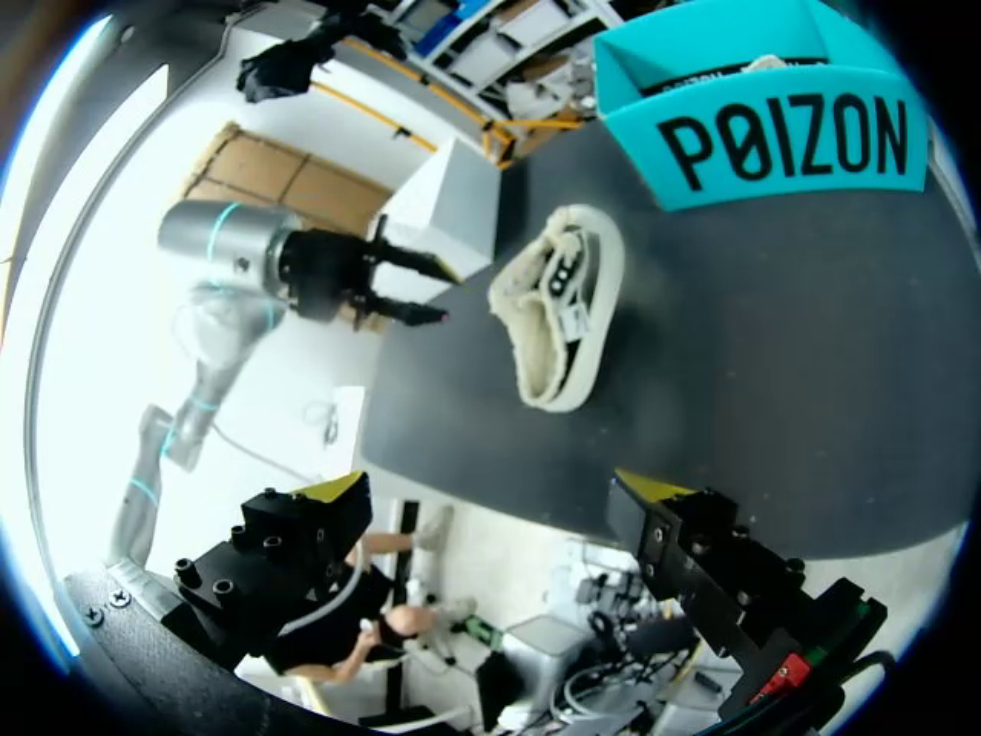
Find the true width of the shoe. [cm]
Best guess: 14.4 cm.
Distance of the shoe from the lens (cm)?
Depth: 31.5 cm.
